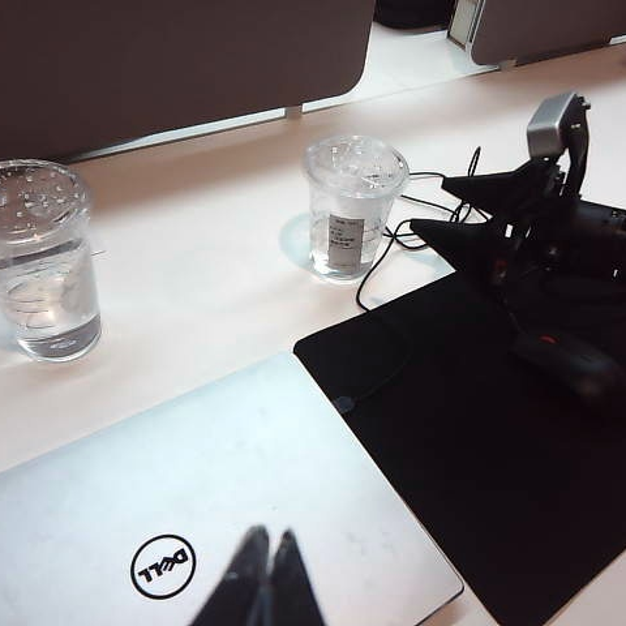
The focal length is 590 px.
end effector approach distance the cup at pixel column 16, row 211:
320mm
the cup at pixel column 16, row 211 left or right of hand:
left
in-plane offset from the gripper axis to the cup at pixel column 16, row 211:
207mm to the left, 55mm down
